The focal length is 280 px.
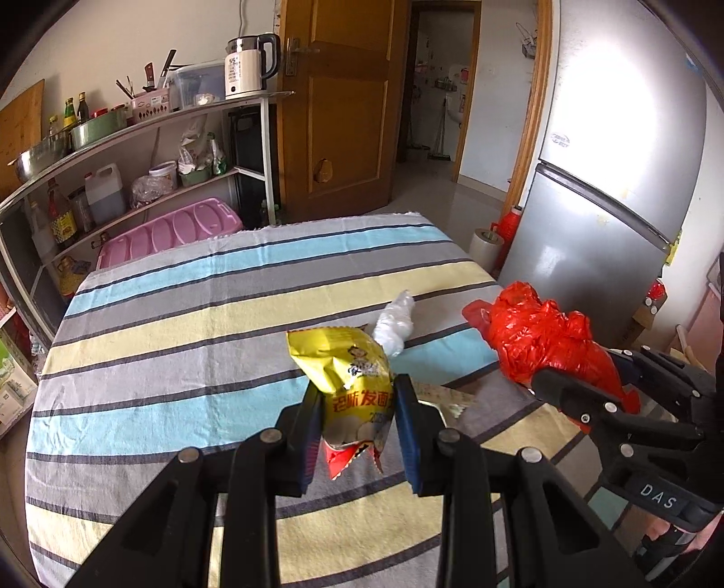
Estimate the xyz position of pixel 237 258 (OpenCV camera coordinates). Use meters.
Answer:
(-0.152, -0.067, 0.324)

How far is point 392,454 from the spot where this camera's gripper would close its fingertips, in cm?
7.7

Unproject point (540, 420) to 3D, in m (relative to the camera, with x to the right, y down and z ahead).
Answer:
(0.154, 0.093, 0.185)

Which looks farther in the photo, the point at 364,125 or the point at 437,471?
the point at 364,125

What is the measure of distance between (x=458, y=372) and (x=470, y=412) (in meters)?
0.04

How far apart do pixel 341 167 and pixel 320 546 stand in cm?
143.5

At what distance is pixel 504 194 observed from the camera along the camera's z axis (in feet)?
6.86

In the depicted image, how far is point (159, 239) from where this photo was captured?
71.7 centimetres

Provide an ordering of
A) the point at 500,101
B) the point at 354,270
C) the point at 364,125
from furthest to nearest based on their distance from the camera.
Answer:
the point at 500,101 > the point at 364,125 > the point at 354,270

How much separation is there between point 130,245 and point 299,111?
0.84 metres

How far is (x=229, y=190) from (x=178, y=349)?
1.17m

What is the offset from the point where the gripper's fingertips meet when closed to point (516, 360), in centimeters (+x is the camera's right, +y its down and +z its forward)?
(8.6, -0.8, 0.0)

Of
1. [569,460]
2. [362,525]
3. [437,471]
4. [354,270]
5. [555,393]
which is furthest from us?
[354,270]

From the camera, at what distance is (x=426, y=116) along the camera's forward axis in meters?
2.75

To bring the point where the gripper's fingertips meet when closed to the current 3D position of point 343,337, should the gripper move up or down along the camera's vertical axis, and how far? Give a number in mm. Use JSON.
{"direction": "up", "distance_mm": 24}

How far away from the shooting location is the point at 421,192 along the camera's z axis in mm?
2020

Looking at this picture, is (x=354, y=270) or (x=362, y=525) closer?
(x=362, y=525)

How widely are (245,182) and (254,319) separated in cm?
112.5

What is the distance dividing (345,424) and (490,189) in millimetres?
2656

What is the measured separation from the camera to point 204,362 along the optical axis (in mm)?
211

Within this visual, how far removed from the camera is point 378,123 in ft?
4.11

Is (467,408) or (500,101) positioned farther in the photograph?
(500,101)

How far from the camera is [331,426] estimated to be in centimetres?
10.2

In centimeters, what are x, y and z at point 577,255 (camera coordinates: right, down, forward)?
(63.2, -16.1, 60.7)

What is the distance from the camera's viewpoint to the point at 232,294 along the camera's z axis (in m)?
0.28

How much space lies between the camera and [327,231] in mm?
379

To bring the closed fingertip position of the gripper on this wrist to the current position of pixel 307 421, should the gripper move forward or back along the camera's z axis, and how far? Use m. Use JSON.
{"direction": "back", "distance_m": 0.044}
